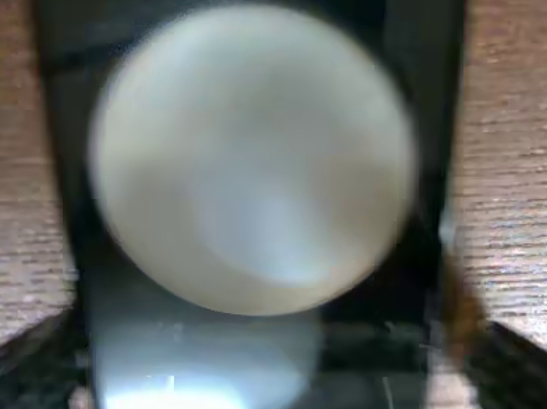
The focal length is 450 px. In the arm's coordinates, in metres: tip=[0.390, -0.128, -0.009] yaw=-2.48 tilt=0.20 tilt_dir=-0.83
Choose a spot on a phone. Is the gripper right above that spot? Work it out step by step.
Phone: at (315, 369)
Spot straight below the gripper: (281, 337)
Error right in the picture ≈ 0.007 m
Error up in the picture ≈ -0.008 m
Picture right, in the arm's axes = (cos(yaw), sin(yaw)) = (cos(-2.48), sin(-2.48)) = (-0.789, -0.614)
Picture up, in the arm's axes = (-sin(yaw), cos(yaw)) = (0.614, -0.789)
Move = error right × picture right + error up × picture up = 0.007 × (-0.789, -0.614) + (-0.008) × (0.614, -0.789) = (-0.010, 0.002) m
New position = tip + move = (0.390, -0.128) + (-0.010, 0.002) = (0.380, -0.126) m
Distance to move = √((-0.010)² + 0.002²) = 0.010 m
Lined up (within 0.02 m)? 0.010 < 0.02, so yes
